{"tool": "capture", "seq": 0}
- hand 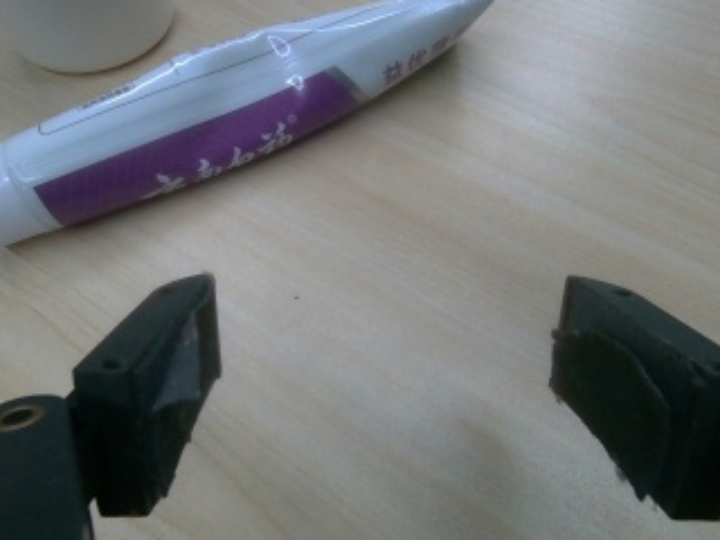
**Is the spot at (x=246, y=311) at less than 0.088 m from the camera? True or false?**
False

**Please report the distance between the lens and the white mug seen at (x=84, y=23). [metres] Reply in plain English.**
Roughly 0.183 m.

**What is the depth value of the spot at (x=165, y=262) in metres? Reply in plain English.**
Estimated at 0.157 m.

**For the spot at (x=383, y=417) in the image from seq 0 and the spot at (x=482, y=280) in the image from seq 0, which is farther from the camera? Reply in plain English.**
It would be the spot at (x=482, y=280) in the image from seq 0.

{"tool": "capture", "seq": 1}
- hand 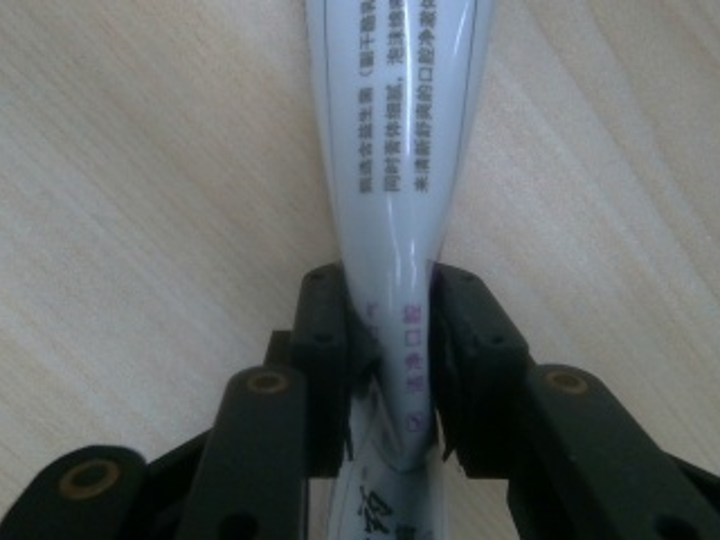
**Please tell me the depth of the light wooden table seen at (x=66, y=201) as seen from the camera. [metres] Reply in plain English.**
Maybe 0.122 m.

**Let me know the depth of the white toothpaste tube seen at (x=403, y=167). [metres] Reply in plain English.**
Around 0.082 m.

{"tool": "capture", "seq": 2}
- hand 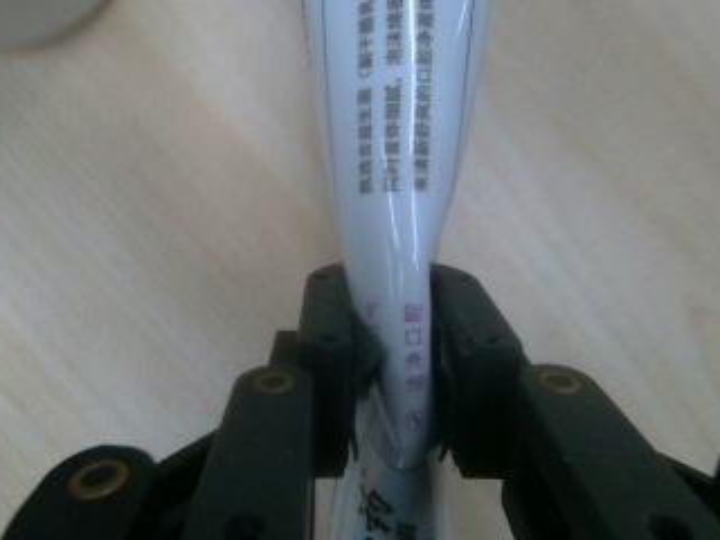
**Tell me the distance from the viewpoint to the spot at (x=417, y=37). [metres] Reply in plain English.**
That's 0.076 m.

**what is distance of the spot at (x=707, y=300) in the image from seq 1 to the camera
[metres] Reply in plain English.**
The spot at (x=707, y=300) in the image from seq 1 sits about 0.144 m away.

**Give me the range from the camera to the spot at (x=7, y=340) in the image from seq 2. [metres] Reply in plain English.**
Estimated at 0.133 m.

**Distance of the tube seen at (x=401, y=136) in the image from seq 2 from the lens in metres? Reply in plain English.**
The tube seen at (x=401, y=136) in the image from seq 2 sits about 0.079 m away.

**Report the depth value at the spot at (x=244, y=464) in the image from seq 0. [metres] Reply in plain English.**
0.128 m or so.

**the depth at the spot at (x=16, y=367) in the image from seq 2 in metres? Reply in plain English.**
Estimated at 0.134 m.

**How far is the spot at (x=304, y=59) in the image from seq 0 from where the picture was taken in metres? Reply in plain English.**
0.161 m, roughly.

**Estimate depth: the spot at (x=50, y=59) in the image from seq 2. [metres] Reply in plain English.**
Around 0.128 m.

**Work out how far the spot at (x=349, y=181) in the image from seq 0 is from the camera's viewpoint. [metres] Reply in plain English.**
The camera is 0.175 m from the spot at (x=349, y=181) in the image from seq 0.

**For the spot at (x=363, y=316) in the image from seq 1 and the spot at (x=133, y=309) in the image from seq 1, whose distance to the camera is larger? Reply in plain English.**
My answer is the spot at (x=133, y=309) in the image from seq 1.

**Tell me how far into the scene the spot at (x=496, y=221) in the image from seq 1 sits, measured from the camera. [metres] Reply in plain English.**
0.134 m or so.

